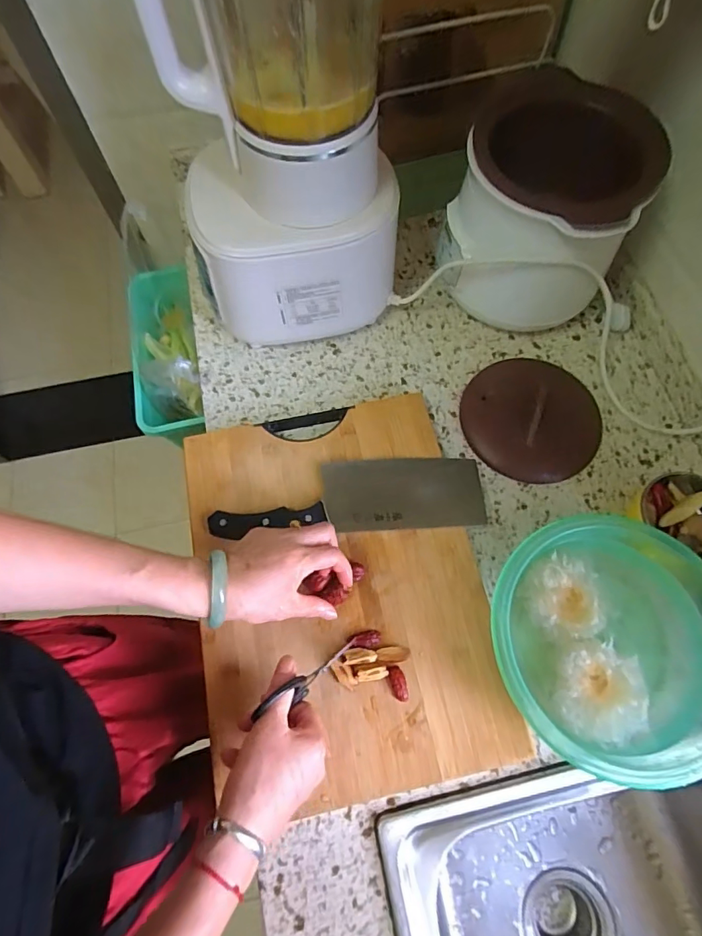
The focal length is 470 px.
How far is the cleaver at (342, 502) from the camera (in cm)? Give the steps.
Edge pixels: (208, 516), (484, 502)
Real size ≈ 30.4 cm
Apparent size = √((484 − 208)² + (516 − 502)²) = 276 px
Distance from the camera = focal length × real size / apparent size = 470 × 30.4 / 276 = 51.8 cm
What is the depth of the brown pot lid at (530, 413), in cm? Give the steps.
Edge pixels: (459, 420), (602, 420)
Real size ≈ 17.5 cm
Apparent size = 602 − 459 = 143 px
Distance from the camera = focal length × real size / apparent size = 470 × 17.5 / 143 = 57.5 cm
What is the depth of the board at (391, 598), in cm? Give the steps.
Edge pixels: (261, 426), (349, 807)
Real size ≈ 41.6 cm
Apparent size = √((349 − 261)² + (807 − 426)²) = 391 px
Distance from the camera = focal length × real size / apparent size = 470 × 41.6 / 391 = 50.0 cm
